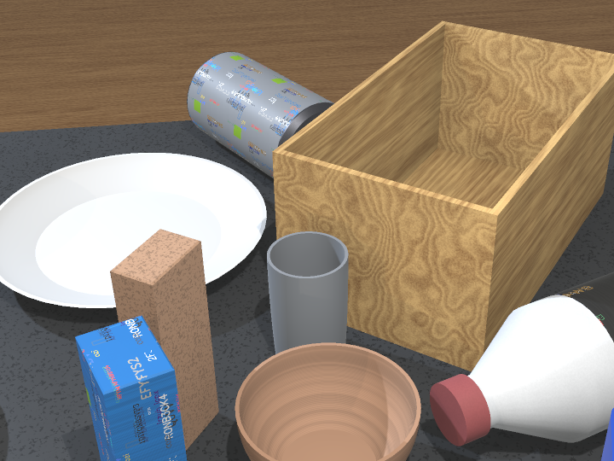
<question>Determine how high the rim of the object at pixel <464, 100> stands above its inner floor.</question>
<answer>97 mm.</answer>
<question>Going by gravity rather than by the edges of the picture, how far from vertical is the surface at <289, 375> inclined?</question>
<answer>15°.</answer>
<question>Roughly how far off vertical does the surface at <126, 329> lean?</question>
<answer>90°.</answer>
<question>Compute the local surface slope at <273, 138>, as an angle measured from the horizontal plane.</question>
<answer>64°.</answer>
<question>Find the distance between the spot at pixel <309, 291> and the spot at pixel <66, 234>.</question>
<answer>216 mm.</answer>
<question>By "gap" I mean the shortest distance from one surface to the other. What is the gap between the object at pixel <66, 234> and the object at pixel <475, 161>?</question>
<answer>27 mm.</answer>
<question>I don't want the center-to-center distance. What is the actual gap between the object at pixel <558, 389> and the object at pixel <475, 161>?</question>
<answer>10 mm.</answer>
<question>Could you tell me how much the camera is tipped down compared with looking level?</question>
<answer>34°.</answer>
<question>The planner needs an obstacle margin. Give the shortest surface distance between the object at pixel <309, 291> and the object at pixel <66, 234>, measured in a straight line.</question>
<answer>50 mm.</answer>
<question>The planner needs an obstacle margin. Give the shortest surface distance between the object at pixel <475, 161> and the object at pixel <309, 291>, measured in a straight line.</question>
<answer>9 mm.</answer>
